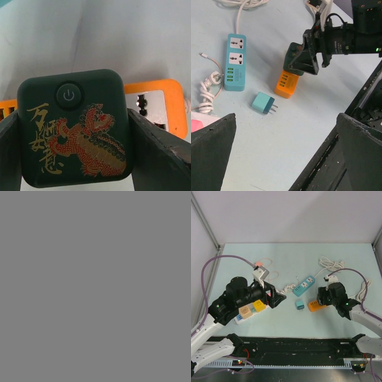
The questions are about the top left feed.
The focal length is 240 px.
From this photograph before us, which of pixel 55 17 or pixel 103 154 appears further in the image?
pixel 55 17

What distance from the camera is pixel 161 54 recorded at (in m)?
0.21

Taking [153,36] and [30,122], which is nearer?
[30,122]

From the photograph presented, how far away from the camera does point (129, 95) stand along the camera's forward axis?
0.19 metres

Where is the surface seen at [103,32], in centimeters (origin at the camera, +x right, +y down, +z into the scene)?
(0.7, -5.8, 21.2)

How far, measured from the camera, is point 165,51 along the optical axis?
8.25 inches

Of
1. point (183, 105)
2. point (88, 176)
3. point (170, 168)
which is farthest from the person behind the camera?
point (183, 105)

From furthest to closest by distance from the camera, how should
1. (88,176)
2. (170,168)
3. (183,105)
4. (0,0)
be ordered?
(0,0), (183,105), (88,176), (170,168)

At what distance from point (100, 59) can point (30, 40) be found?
6.9 centimetres

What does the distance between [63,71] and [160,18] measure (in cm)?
9.8

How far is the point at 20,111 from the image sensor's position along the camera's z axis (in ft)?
0.38

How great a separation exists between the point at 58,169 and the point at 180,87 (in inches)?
4.71

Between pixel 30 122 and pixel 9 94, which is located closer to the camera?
pixel 30 122

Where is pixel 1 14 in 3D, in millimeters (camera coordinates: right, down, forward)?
(-91, -78, 216)

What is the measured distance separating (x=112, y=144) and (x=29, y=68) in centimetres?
13.5

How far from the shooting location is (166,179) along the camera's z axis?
0.278ft

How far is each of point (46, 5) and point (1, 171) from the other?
0.17 m

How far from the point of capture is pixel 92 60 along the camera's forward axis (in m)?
0.21

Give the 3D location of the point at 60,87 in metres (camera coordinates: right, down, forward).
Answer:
(-0.017, -0.004, 0.116)

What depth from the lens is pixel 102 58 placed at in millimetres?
213

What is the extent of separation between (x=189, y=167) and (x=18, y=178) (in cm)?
8.8

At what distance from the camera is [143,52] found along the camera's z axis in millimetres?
211

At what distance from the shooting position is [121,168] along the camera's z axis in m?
0.11
